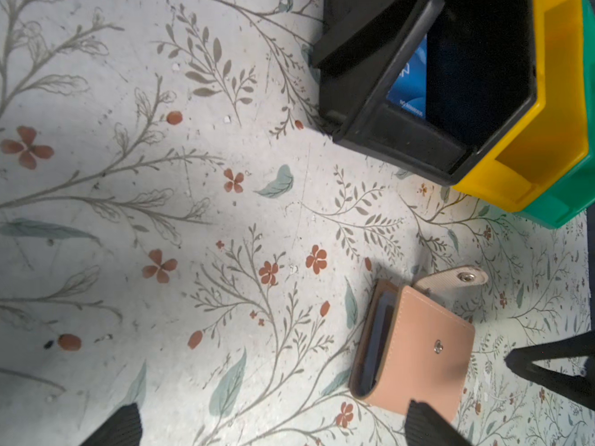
The blue credit card seen at column 408, row 93: still ahead of the fingertips after they advance 13 in in the direction they face? Return JSON. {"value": false}
The yellow bin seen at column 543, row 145: still ahead of the fingertips after they advance 6 in in the direction they face? Return JSON. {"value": true}
How should I move, left or right, to get my gripper in line with the blue credit card seen at column 408, row 93? Return JSON. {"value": "right"}
